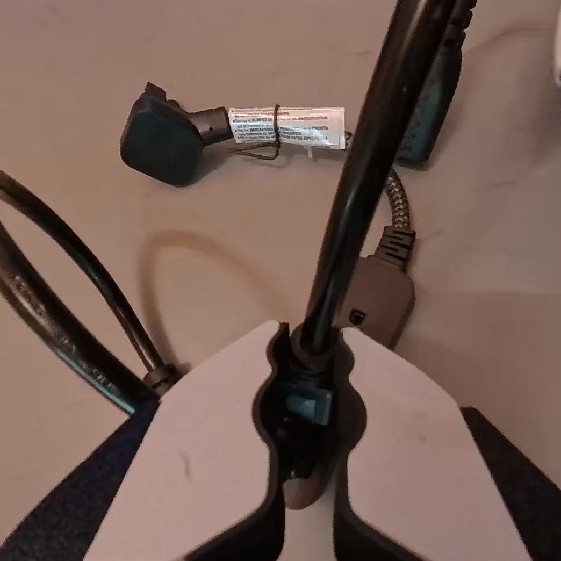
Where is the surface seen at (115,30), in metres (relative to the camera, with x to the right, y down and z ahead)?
(-0.088, -0.130, 0.278)

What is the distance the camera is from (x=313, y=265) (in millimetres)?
232

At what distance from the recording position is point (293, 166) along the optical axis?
0.811ft

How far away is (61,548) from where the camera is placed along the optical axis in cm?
6.0

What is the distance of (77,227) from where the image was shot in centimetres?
25.3

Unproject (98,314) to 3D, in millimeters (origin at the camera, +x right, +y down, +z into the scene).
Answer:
(-96, 22, 239)

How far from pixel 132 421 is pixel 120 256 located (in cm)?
17.2

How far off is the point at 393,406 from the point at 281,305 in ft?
0.470

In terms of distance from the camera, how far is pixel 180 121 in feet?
0.745

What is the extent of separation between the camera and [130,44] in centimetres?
27.5

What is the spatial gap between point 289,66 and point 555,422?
0.232 m

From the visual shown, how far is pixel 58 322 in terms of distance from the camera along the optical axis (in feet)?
0.405

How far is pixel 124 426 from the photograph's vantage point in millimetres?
86

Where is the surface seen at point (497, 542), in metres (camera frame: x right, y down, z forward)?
(0.033, 0.040, 0.057)

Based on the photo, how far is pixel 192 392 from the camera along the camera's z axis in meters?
0.095

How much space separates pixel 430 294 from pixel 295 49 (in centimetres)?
15.1
